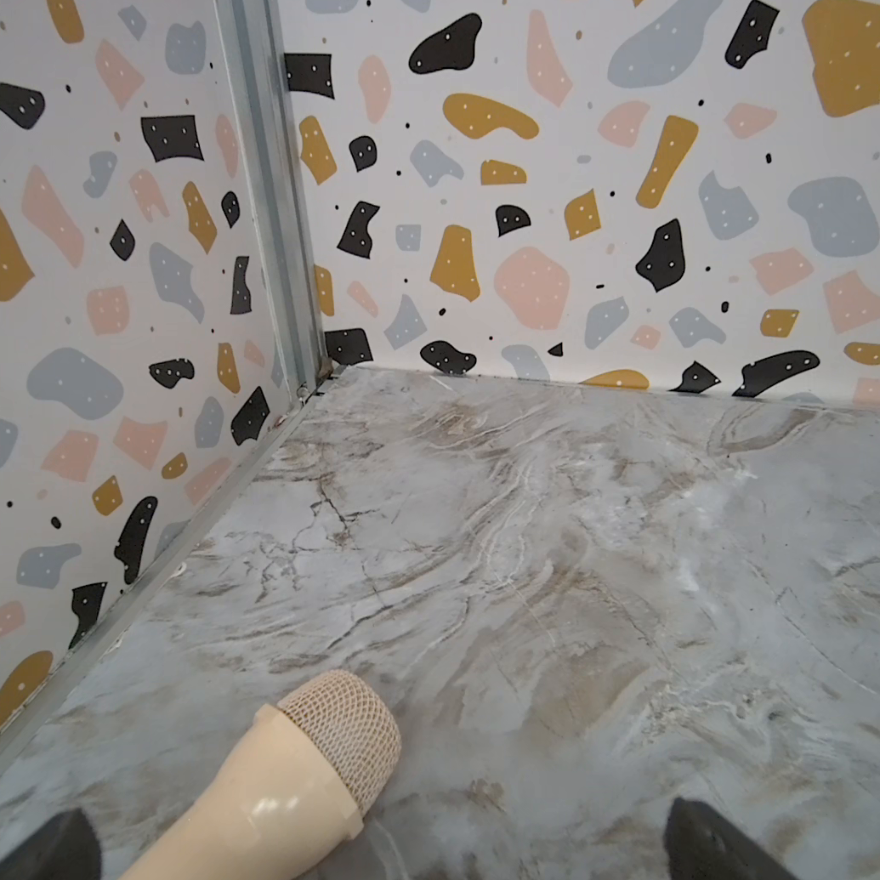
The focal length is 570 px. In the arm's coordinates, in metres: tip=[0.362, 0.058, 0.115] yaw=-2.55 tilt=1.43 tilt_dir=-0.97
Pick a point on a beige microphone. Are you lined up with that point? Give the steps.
Beige microphone: at (259, 820)
Where the gripper would land if lowered vertically: below the image
Error right in the image ≈ -0.043 m
Error up in the image ≈ 0.041 m
Image right, in the arm's axes = (cos(yaw), sin(yaw)) = (cos(-2.55), sin(-2.55)) = (-0.830, -0.558)
Image up, in the arm's axes = (-sin(yaw), cos(yaw)) = (0.558, -0.830)
Move = error right · image right + error up · image up = -0.043 · (-0.830, -0.558) + 0.041 · (0.558, -0.830) = (0.059, -0.010) m
Target = tip + move = (0.362, 0.058) + (0.059, -0.010) = (0.421, 0.048) m
Length of the move = √(0.059² + (-0.010)²) = 0.060 m
Lined up (within 0.02 m)? 0.060 ≥ 0.02, so no
